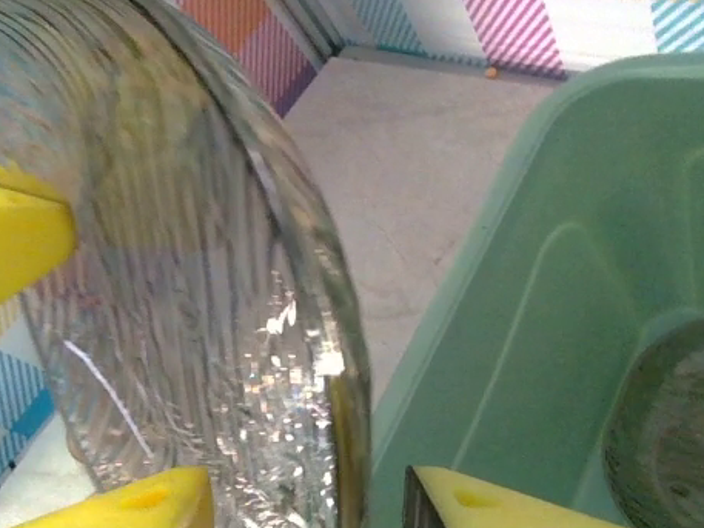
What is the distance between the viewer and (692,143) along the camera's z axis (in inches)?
11.05

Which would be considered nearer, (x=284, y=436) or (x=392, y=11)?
(x=284, y=436)

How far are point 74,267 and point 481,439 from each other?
193 mm

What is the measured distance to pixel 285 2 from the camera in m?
0.736

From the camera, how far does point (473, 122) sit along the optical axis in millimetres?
575

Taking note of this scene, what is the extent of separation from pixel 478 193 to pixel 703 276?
20.9 cm

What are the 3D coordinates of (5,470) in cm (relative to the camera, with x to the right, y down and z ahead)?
(-41.4, 24.7, 68.3)

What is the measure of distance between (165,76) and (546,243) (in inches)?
8.42

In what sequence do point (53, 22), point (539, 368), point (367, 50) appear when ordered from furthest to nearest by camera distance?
point (367, 50), point (539, 368), point (53, 22)

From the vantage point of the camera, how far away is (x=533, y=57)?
573mm

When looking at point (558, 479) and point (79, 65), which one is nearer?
point (79, 65)

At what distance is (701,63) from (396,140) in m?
0.377

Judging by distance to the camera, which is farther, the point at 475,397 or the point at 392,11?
the point at 392,11

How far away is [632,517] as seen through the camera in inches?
13.34

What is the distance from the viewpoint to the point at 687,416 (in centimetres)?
36.1

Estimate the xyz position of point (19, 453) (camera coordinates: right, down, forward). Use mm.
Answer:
(-428, 244, 738)

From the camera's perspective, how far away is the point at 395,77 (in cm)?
66.8

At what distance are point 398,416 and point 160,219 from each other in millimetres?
129

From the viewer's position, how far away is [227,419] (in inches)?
5.96

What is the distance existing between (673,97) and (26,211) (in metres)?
0.253

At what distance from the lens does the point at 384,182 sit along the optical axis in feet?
1.941

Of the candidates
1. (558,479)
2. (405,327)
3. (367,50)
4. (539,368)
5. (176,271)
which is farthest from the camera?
(367,50)

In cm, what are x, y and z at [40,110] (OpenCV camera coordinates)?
(-7.7, -3.8, 14.3)
